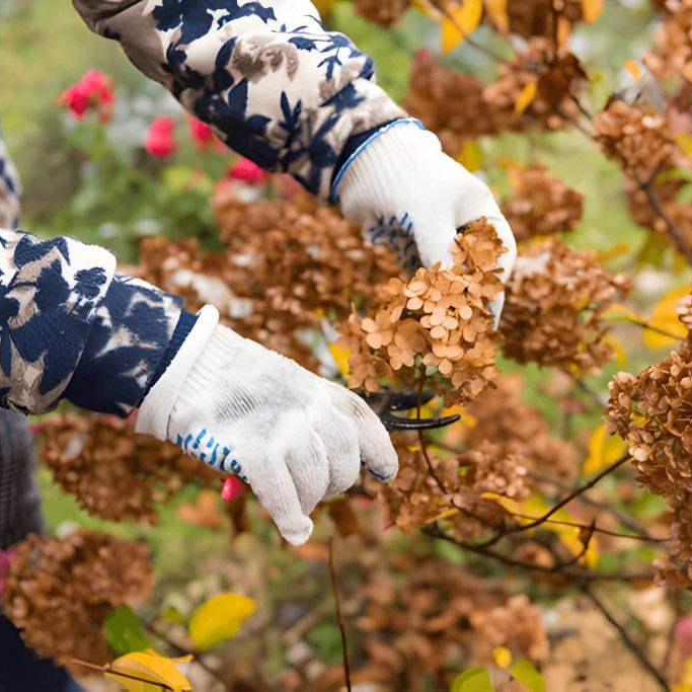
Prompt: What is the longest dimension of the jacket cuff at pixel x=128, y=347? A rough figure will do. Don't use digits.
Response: nine centimetres

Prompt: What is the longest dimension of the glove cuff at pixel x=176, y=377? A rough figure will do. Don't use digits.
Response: ten centimetres

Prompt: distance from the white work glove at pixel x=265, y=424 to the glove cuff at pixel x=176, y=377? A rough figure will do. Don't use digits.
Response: seven centimetres

